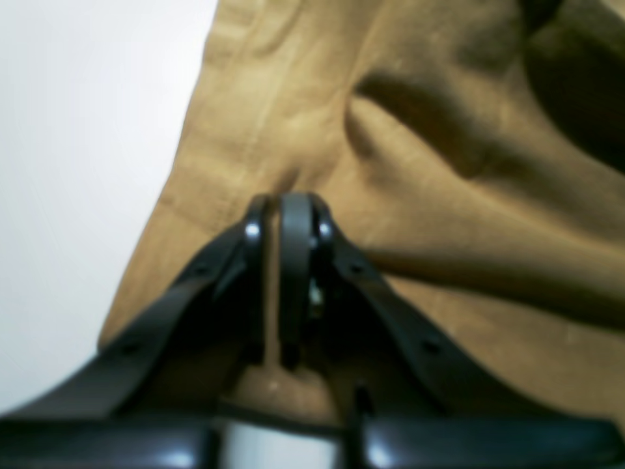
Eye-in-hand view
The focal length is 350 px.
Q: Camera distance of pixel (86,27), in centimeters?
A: Roughly 14.7 cm from the viewpoint.
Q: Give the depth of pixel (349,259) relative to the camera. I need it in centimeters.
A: 9.3 cm or so.
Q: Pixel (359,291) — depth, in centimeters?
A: Around 8.1 cm.
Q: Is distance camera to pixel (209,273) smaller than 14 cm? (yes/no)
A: Yes.
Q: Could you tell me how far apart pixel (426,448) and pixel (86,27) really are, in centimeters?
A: Estimated: 19.2 cm.
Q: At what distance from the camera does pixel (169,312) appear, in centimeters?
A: 6.8 cm from the camera.
